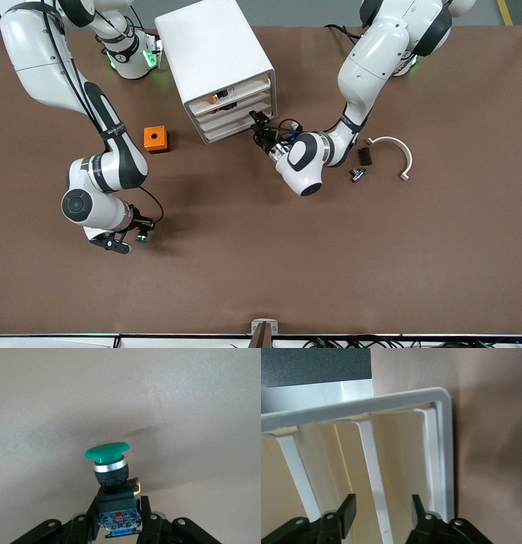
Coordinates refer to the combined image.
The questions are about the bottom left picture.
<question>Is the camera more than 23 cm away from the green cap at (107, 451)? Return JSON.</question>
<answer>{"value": false}</answer>
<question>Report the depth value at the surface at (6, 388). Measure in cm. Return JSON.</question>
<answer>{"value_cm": 17.3}</answer>
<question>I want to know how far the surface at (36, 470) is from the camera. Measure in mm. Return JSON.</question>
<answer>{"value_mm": 194}</answer>
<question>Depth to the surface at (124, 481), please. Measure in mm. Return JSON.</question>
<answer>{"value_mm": 142}</answer>
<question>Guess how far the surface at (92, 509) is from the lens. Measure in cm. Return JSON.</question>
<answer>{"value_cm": 13.2}</answer>
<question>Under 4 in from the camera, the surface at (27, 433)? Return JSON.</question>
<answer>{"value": false}</answer>
